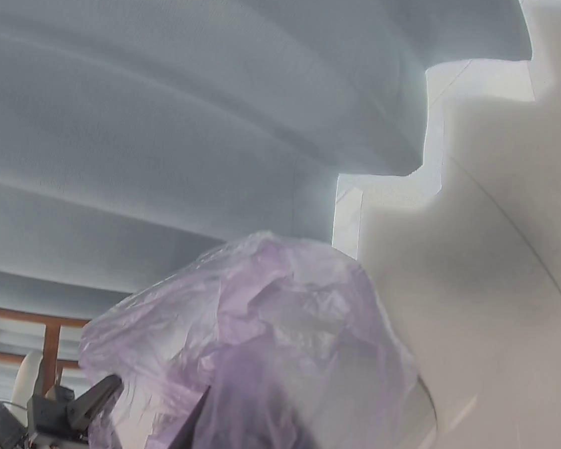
**From where the camera sits, does the spot at [66, 35] lie nearer than the spot at [146, 261]?**
yes

**From where this photo was taken, how far away is the spot at [341, 90] (millimeters)?**
199 millimetres

**Which one is farther, camera-wise: the spot at [40, 91] or the spot at [348, 245]?**
the spot at [348, 245]

**Depth-wise, the spot at [474, 270] or the spot at [44, 43]: which comes first?**
the spot at [44, 43]

